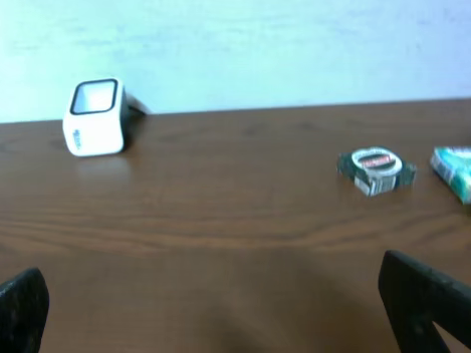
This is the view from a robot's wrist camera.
Operator check: the green packet at (455, 161) left or right of TCP? right
How far should I advance the hand so its fingertips are level with the green packet at (455, 161)? Measure in inches. 11
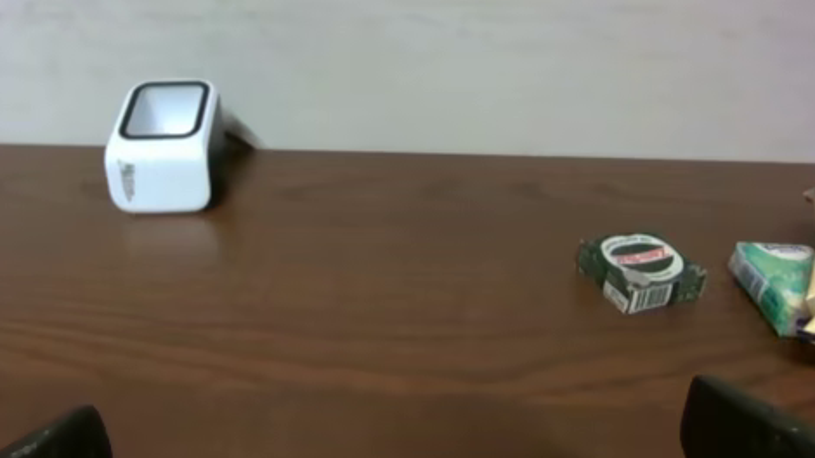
Operator check: the green packet at (772, 266) left or right of TCP? right
How far should I advance the hand so its fingertips are level with the green packet at (772, 266)? Measure in inches. 10
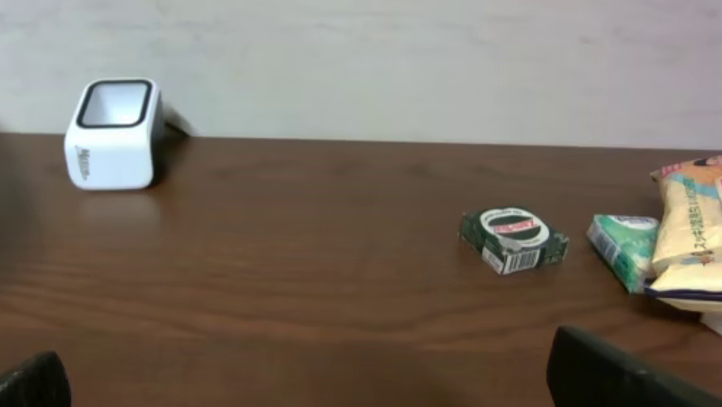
Operator check: the small green box at (517, 243) left or right of TCP? right
How far should I advance the hand so its fingertips are level with the green packet at (621, 234)? Measure in inches. 11
